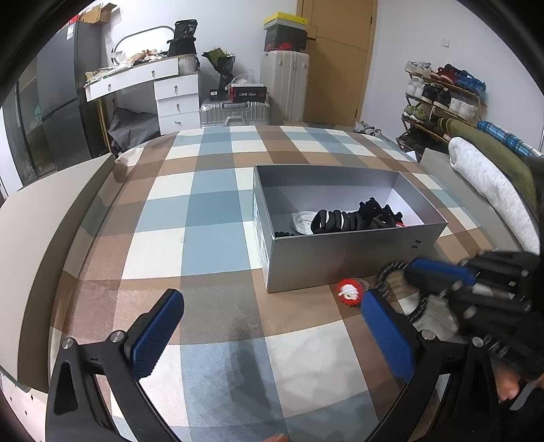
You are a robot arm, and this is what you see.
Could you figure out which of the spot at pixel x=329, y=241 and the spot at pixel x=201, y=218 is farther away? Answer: spot at pixel x=201, y=218
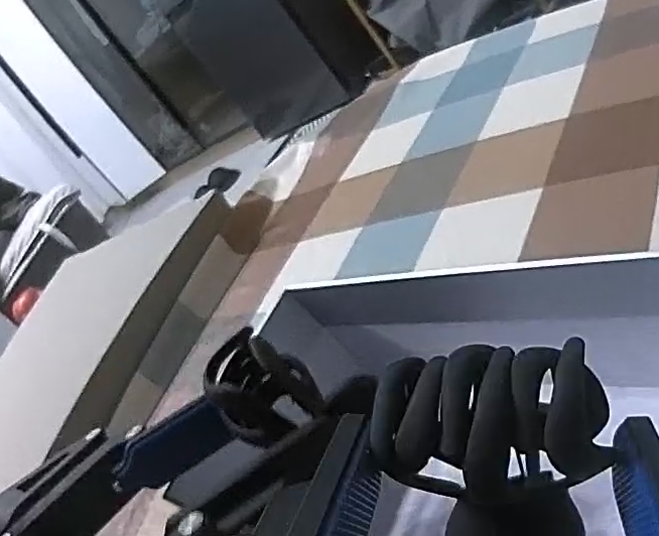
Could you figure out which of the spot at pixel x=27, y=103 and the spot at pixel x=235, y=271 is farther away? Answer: spot at pixel x=27, y=103
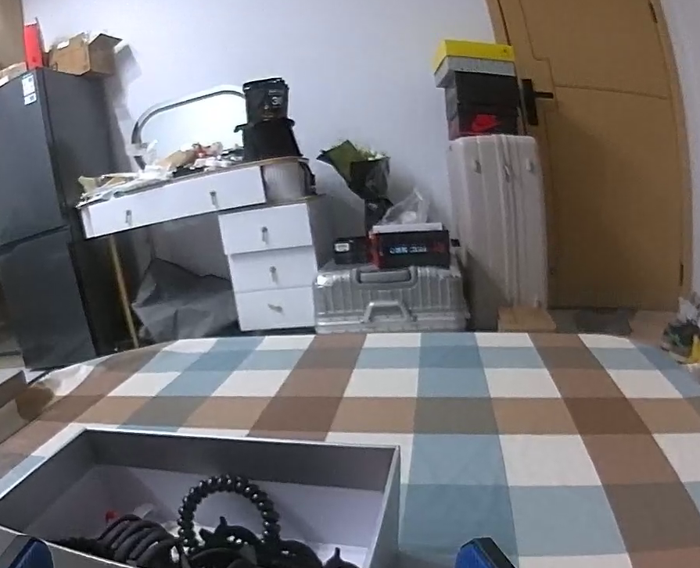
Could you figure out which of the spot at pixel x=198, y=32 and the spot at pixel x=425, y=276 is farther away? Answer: spot at pixel x=198, y=32
